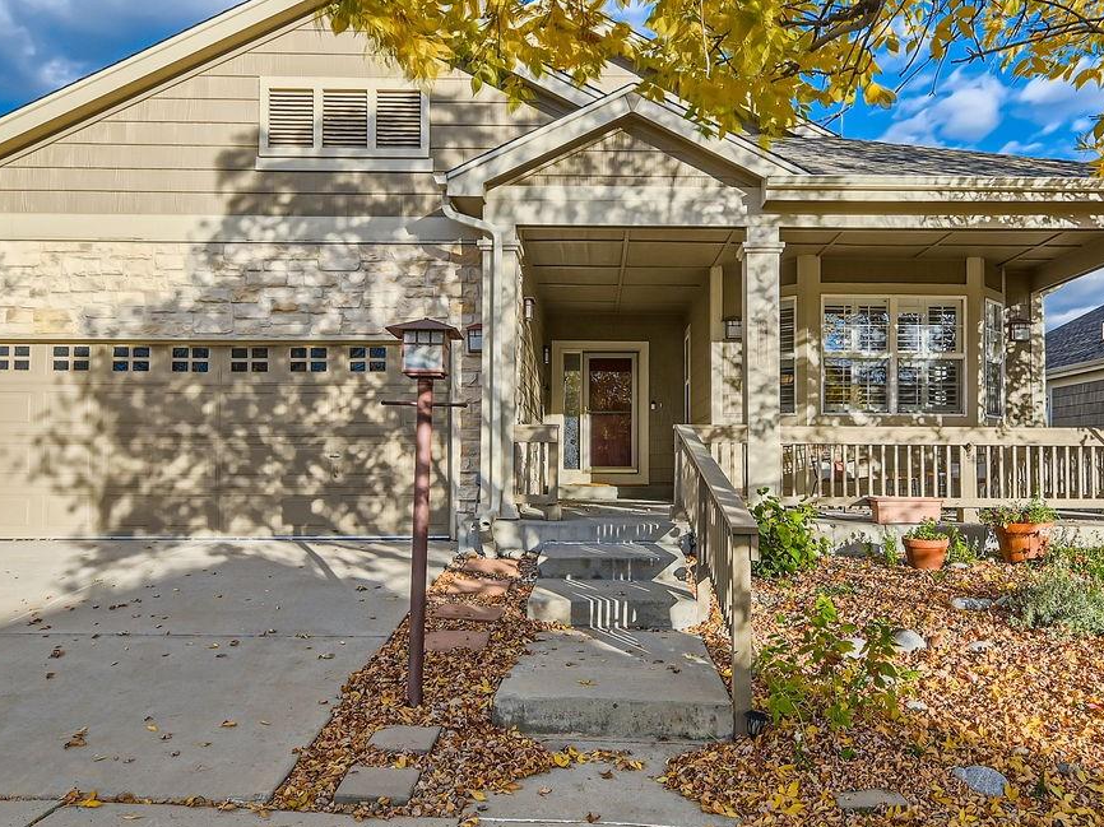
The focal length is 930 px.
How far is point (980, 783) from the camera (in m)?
4.025
